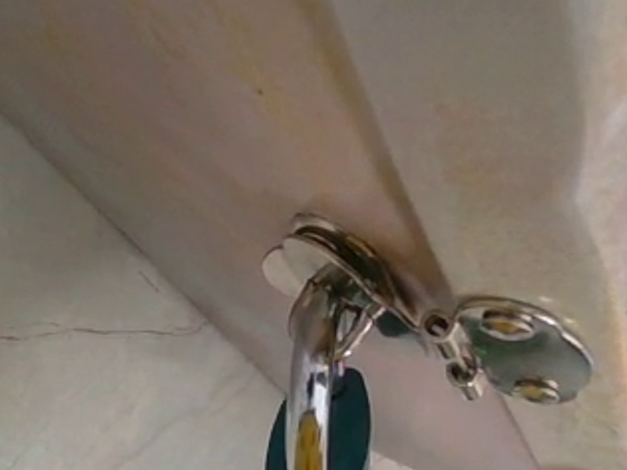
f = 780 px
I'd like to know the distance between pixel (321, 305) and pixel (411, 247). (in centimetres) They're about 1.2 centimetres apart.
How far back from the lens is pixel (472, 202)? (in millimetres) I'd say 61 millimetres.
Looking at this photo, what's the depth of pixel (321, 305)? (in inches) The camera is 3.1 inches from pixel (321, 305).
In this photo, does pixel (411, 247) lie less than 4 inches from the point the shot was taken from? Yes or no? yes
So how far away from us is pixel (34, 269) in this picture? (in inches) Estimated at 4.7 inches.
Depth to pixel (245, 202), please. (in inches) Maybe 3.5 inches.
